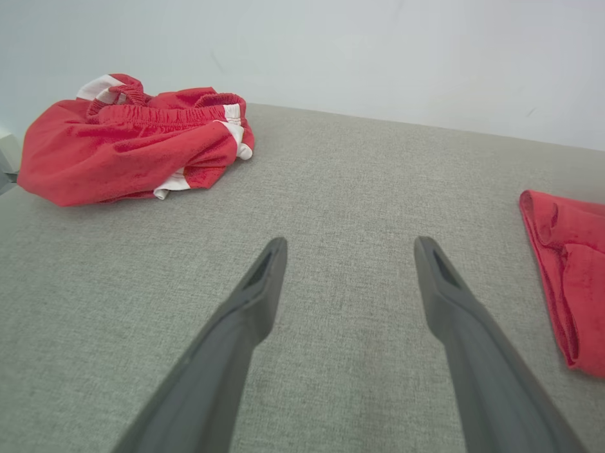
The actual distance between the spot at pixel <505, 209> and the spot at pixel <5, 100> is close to 99.2 cm.
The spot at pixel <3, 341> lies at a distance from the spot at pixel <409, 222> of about 25.6 cm.
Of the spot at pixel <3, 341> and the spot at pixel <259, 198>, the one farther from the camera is the spot at pixel <259, 198>.
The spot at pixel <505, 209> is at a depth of 23.6 cm.
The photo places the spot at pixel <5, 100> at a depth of 74.1 cm.
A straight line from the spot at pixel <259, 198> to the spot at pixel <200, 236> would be 5.5 cm long.
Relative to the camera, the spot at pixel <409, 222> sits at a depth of 22.8 cm.
